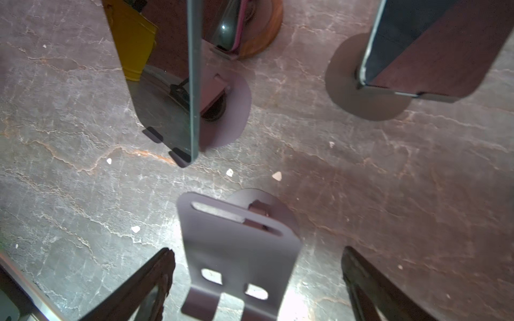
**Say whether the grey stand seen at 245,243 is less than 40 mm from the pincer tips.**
Yes.

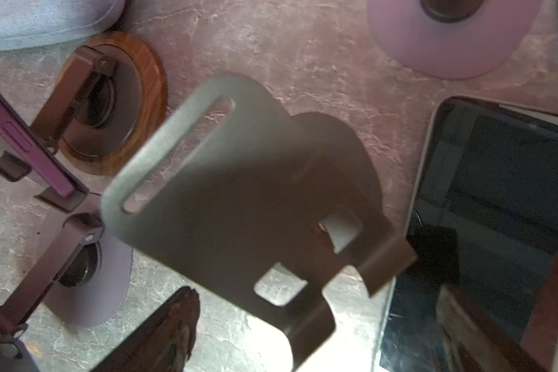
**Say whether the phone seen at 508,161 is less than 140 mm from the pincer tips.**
Yes.

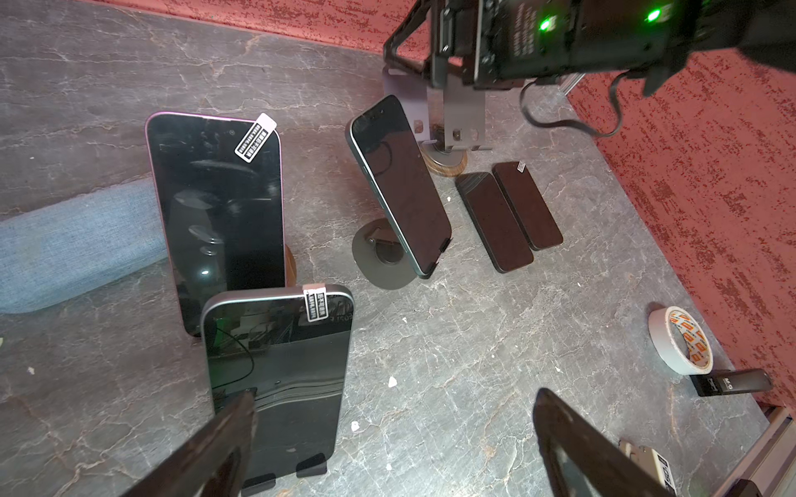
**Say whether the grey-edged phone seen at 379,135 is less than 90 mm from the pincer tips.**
No.

